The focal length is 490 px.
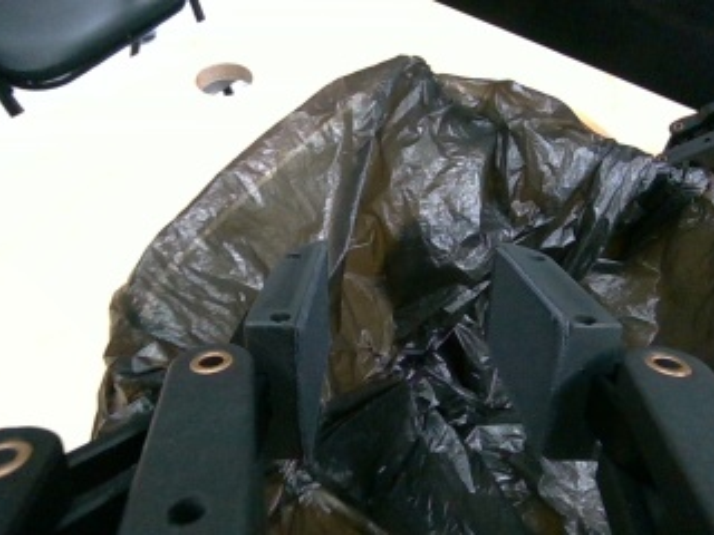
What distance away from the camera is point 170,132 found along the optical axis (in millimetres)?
383

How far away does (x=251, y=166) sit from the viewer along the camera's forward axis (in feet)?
0.519

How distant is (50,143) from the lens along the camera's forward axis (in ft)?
1.214

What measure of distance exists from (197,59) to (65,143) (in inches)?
5.56

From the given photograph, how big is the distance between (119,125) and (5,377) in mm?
210

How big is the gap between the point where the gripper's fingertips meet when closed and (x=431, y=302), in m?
0.063

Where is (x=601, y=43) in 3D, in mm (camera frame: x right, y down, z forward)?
(594, -546, 1160)

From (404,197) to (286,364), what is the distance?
0.343 feet

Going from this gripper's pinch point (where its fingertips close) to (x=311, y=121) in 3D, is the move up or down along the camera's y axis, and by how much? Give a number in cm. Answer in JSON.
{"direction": "up", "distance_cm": 6.0}

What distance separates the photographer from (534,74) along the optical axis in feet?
1.489

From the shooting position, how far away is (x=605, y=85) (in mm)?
450

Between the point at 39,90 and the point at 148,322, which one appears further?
the point at 39,90

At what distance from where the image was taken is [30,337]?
27.8cm

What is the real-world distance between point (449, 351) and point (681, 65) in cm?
122.4

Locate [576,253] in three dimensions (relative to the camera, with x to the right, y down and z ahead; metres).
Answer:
(0.079, -0.005, 0.172)

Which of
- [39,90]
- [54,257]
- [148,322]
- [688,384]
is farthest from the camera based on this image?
[39,90]

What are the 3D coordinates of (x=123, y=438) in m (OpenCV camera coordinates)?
(-0.033, 0.024, 0.068)

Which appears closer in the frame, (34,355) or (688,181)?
(688,181)

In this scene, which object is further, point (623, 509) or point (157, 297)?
point (157, 297)

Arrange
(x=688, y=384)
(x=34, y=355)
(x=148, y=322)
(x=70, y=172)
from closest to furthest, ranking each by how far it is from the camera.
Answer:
(x=688, y=384), (x=148, y=322), (x=34, y=355), (x=70, y=172)

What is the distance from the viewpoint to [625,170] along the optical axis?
0.557ft

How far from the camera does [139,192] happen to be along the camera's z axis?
1.133 ft

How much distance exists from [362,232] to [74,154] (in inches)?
11.62

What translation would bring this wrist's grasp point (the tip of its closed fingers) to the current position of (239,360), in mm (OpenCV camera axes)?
(-29, 6, -40)

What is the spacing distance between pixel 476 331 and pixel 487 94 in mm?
89

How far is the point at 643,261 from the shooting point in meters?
0.186

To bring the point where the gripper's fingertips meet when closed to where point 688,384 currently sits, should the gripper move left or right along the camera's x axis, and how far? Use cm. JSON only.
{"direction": "right", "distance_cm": 3.3}
